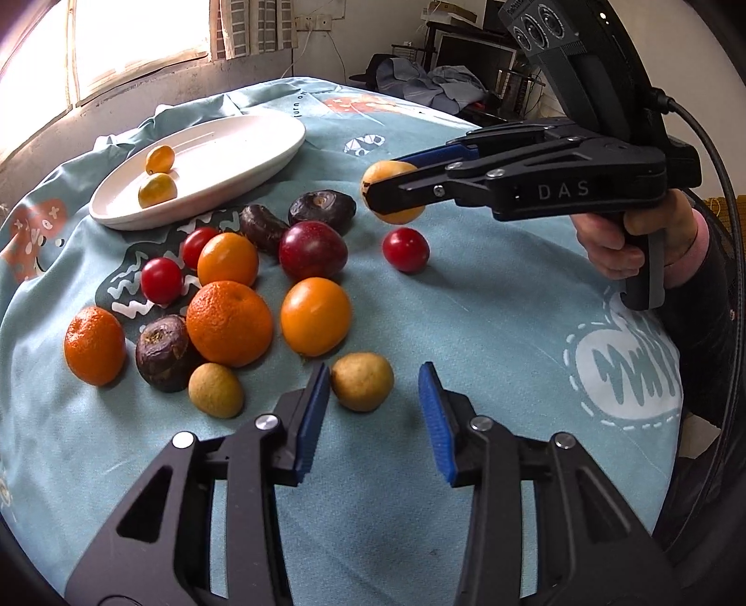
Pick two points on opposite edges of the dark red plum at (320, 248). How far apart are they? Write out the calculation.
Actual size: about 3.9 cm
Edge pixels: (278, 253), (346, 246)
Size in pixels = sqrt((346 - 278)^2 + (253 - 246)^2) = 68 px
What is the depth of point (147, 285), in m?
0.137
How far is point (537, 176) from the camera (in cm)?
7.9
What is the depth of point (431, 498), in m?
0.101
